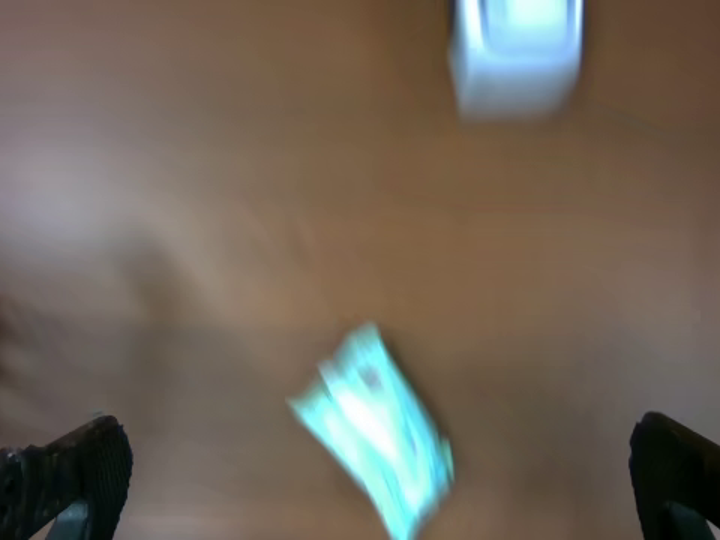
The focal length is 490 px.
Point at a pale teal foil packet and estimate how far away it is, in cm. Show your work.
Position in the image: (359, 410)
Edges: (329, 362), (438, 501)
Size in pixels = √((438 − 329)² + (501 − 362)²) = 177 px
Actual size ≈ 13.0 cm
Depth = focal length × actual size / size in pixels = 490 × 13.0 / 177 = 36.0 cm
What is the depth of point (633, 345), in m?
0.39
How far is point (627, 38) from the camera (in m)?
0.43
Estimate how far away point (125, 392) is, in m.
0.36
